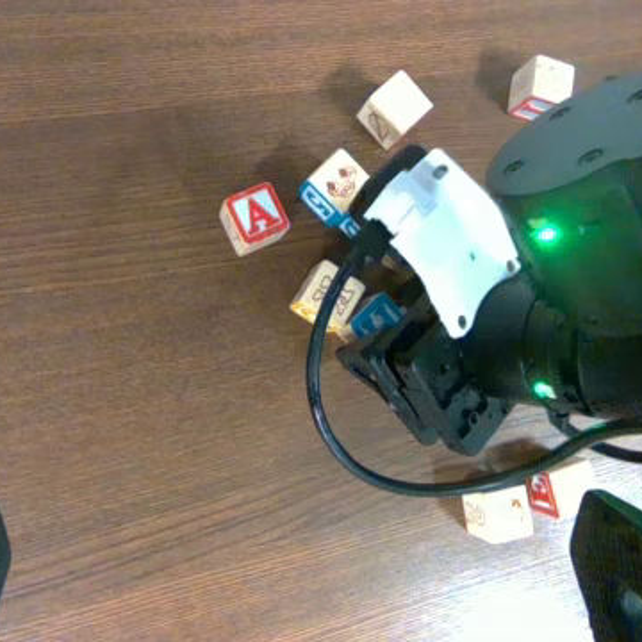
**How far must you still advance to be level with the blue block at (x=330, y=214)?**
That'd be 28.4cm.

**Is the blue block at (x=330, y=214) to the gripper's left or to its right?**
Confirmed: right.

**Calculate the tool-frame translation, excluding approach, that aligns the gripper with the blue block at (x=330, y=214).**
Move 2.3cm to the right and 2.7cm down.

